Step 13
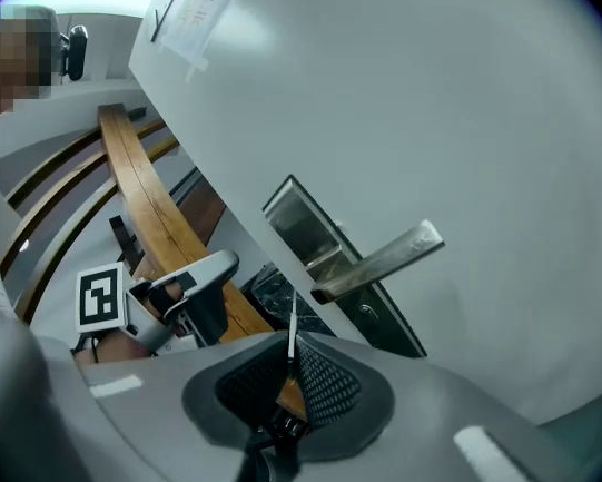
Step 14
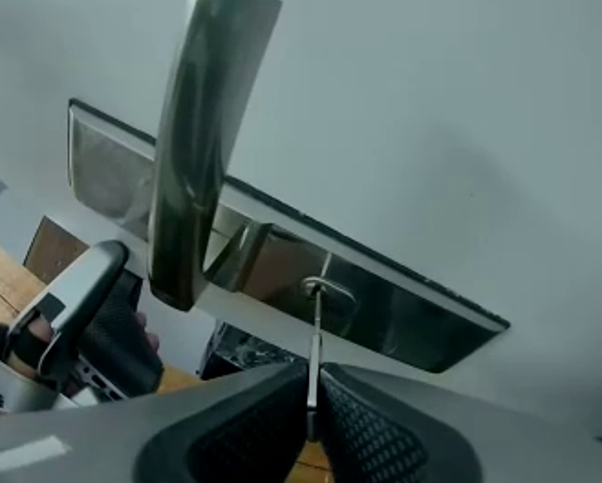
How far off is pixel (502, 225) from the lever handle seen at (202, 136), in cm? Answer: approximately 14.7 cm
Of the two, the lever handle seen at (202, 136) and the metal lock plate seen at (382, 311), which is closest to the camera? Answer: the lever handle
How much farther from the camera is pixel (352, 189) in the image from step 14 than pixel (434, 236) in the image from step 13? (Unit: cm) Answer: 4.1 cm
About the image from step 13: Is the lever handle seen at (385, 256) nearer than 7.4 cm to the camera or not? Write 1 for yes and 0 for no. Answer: 0
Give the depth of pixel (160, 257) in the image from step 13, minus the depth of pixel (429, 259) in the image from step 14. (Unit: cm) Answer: 26.1 cm
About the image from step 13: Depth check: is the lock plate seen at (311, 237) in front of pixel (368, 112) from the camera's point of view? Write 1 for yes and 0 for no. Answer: 0
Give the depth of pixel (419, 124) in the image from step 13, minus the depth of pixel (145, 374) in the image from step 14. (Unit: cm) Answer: -9.1 cm
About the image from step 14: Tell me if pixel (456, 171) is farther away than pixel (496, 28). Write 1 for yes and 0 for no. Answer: 1
